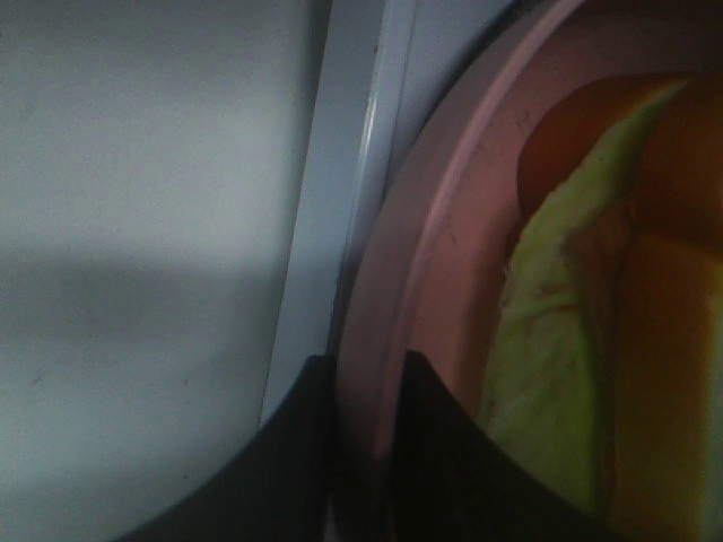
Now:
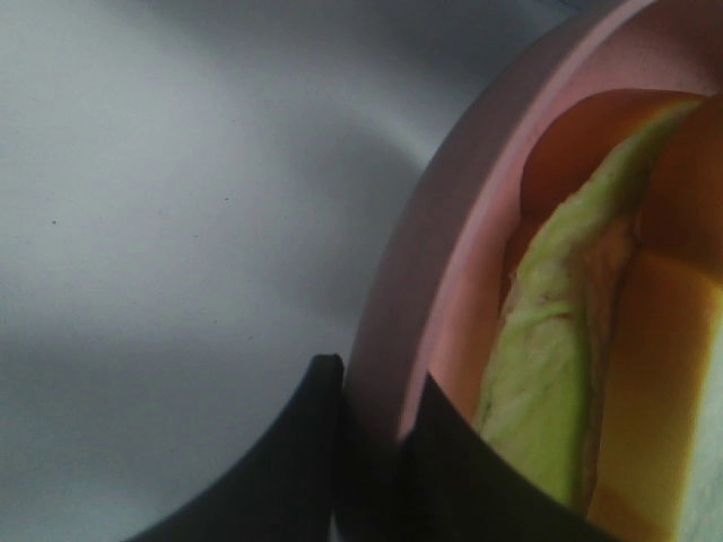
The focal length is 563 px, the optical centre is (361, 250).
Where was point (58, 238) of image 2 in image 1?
out of view
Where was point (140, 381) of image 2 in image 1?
out of view
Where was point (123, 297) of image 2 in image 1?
out of view
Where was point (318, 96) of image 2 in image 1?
out of view
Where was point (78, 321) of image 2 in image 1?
out of view
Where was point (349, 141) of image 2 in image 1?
out of view
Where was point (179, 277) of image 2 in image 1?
out of view
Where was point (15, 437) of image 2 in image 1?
out of view
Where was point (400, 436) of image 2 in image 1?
on the gripper
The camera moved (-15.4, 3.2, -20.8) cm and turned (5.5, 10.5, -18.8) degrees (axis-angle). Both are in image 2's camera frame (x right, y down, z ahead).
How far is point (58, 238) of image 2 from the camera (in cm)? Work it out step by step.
In image 1: out of view, so can't triangulate
Depth by eye ≈ 21.2 cm
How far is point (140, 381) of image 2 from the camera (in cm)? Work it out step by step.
In image 1: out of view, so can't triangulate
Depth by eye ≈ 24.5 cm
